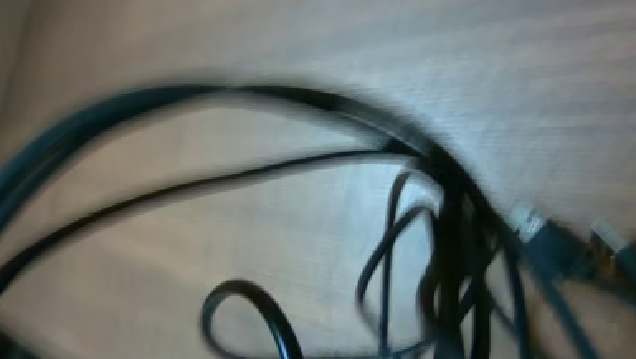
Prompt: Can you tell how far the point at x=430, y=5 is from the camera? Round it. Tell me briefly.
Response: That's 25 centimeters.

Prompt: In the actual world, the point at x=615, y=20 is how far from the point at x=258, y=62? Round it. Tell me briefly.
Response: It comes to 20 centimeters.

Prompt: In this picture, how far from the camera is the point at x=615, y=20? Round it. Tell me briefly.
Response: About 20 centimeters.

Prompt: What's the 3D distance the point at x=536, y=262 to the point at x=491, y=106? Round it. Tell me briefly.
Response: The distance is about 7 centimeters.

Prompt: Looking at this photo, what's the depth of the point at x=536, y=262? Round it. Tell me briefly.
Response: About 19 centimeters.

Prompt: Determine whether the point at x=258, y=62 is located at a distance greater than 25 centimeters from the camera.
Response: Yes

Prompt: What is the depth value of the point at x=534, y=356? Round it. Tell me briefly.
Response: The depth is 19 centimeters.

